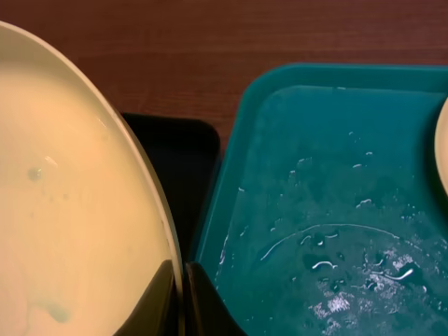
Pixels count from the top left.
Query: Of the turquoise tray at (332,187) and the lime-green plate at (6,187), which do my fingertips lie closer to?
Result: The lime-green plate
